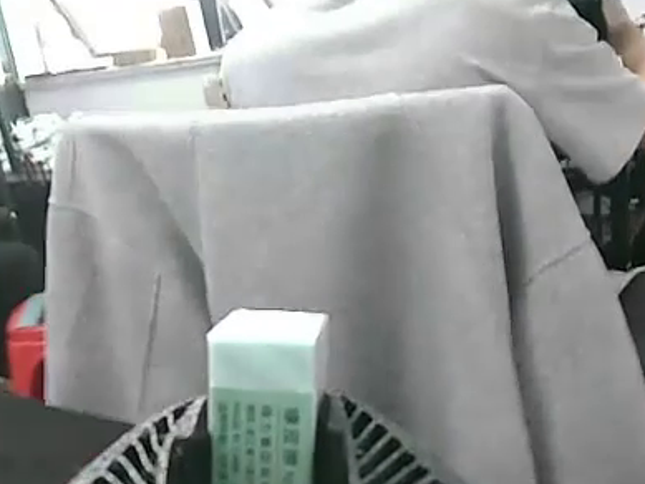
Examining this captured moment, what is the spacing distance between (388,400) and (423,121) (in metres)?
0.21

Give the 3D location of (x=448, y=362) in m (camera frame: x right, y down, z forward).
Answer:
(0.090, 0.086, 0.526)

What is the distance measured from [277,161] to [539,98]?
27.2cm

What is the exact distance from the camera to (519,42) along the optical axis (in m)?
0.67

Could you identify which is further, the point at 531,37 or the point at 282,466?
the point at 531,37

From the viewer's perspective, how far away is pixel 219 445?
0.13 m

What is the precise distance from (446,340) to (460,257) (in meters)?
0.06

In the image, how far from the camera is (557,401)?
1.649 ft

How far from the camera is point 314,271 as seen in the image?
56.2 centimetres

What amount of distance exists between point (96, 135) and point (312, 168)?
218 mm

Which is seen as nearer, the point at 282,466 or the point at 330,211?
the point at 282,466

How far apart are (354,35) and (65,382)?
0.42 metres

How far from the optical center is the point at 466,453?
0.52 meters

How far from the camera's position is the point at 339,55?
28.92 inches

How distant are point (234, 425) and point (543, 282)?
16.37 inches

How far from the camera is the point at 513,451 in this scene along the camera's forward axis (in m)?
0.50

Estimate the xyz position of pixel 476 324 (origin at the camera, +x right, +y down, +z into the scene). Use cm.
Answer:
(10.7, 5.7, 51.2)

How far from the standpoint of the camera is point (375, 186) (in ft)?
1.75

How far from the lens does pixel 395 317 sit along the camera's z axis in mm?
543

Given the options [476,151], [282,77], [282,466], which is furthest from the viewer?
[282,77]

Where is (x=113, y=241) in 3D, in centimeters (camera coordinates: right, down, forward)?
(-18.3, 0.0, 66.1)

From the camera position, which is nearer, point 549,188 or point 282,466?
point 282,466

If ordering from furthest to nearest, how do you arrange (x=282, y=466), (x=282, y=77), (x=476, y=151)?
(x=282, y=77), (x=476, y=151), (x=282, y=466)
